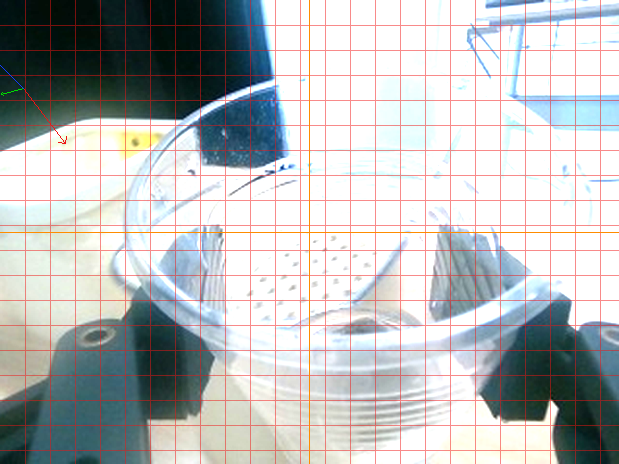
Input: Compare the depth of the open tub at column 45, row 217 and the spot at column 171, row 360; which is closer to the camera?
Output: The spot at column 171, row 360.
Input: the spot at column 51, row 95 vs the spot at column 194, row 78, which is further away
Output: The spot at column 194, row 78.
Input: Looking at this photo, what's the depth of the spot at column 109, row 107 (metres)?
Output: Approx. 1.395 meters.
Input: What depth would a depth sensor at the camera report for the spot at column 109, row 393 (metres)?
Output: Approx. 0.056 meters.
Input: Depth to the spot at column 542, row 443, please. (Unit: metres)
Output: Approx. 0.237 meters.
